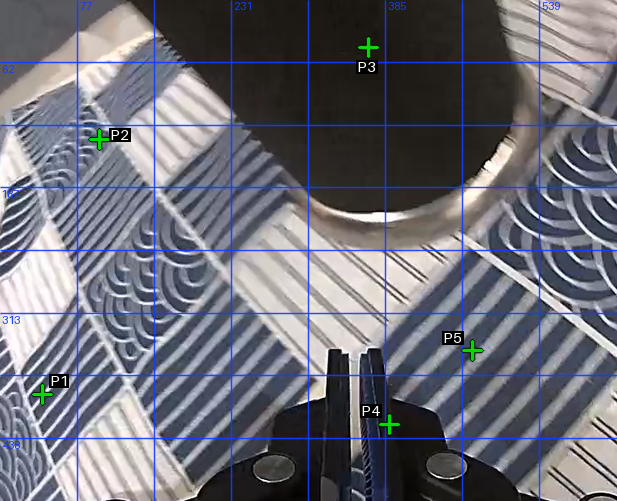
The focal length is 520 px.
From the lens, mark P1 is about twenty-six centimetres away.
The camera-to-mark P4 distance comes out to nine centimetres.
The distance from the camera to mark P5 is seventeen centimetres.
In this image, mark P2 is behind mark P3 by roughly twenty-one centimetres.
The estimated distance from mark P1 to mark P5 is twenty-three centimetres.
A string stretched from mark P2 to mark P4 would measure thirty-one centimetres.
